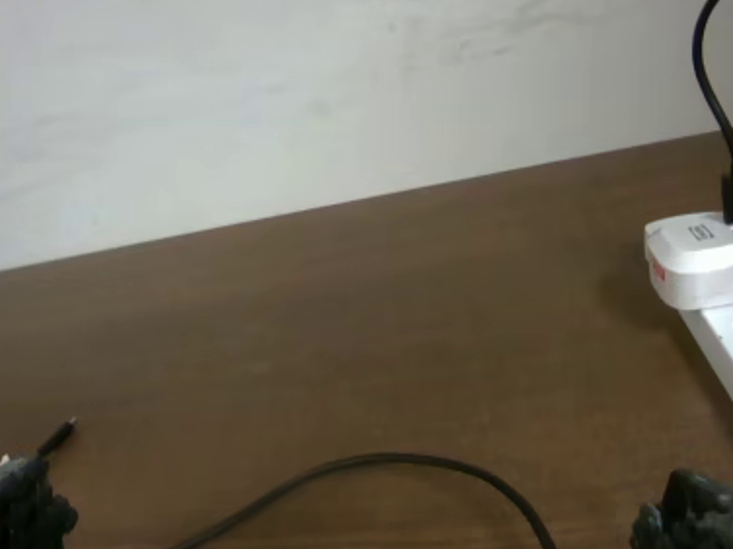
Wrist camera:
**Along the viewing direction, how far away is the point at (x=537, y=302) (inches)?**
~17 in.

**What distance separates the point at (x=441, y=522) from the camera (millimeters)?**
~292 mm.

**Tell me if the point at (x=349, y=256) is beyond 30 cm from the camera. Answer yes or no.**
Yes.

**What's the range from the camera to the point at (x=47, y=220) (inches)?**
~26 in.

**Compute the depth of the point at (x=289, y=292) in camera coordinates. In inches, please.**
~20 in.

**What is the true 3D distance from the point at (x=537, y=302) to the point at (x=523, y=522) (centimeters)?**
~17 cm.

